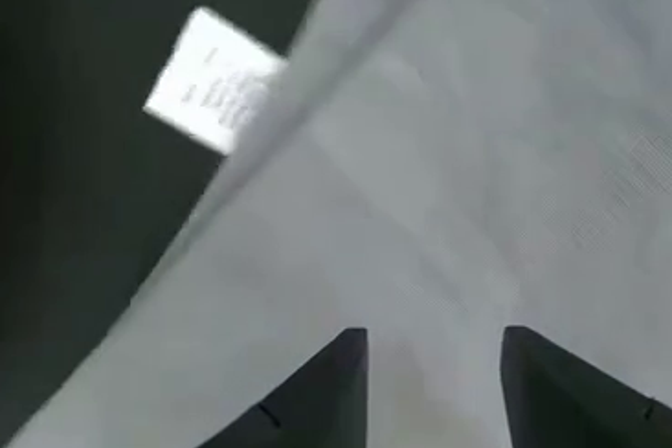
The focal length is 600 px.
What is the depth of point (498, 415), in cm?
14.8
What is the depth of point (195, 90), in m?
0.142
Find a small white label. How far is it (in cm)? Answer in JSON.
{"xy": [215, 83], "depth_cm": 14.1}
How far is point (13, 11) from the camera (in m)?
0.141
